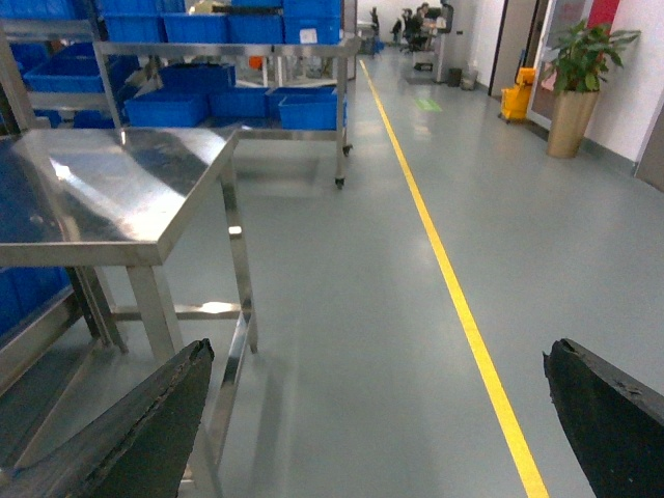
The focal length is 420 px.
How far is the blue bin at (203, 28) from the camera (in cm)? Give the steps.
Actual span ≈ 35.5 cm
Edge pixels: (165, 28), (227, 28)
Span in pixels = 227 - 165 = 62 px
Depth = focal length · actual span / span in pixels = 420 · 35.5 / 62 = 240.5 cm
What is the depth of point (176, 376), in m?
0.083
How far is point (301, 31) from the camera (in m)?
2.511
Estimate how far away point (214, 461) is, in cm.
90.3
